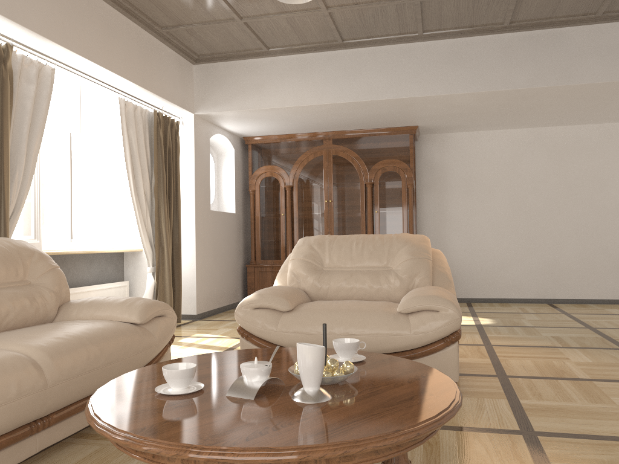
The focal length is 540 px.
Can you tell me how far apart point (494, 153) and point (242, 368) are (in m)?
6.30

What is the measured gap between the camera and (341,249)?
12.1ft

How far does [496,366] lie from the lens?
140 inches

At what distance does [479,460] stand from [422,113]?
4.69 meters

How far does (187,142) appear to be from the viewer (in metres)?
6.01

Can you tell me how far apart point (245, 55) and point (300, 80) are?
67 centimetres

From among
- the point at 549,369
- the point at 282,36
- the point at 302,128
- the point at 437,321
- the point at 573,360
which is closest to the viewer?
the point at 437,321

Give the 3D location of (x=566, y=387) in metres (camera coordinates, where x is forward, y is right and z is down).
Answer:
(3.04, 1.46, 0.88)

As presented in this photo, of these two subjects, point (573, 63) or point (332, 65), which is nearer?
point (573, 63)

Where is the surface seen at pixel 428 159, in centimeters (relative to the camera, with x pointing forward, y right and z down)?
(735, 163, -99)

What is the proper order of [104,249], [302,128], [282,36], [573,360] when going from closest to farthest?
1. [573,360]
2. [282,36]
3. [104,249]
4. [302,128]

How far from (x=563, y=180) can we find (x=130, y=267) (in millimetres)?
5504

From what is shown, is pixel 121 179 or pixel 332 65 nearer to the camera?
pixel 332 65

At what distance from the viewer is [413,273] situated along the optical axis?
3446 mm

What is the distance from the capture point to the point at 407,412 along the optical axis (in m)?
1.42

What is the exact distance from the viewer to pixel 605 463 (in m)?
2.01

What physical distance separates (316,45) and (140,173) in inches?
87.1

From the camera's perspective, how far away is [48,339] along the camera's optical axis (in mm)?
2162

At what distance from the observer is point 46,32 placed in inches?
148

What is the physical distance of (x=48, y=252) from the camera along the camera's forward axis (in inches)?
183

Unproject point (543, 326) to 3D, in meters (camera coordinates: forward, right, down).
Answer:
(5.15, 2.25, 0.91)

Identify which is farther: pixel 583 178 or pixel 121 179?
pixel 583 178

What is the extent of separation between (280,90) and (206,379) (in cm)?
446
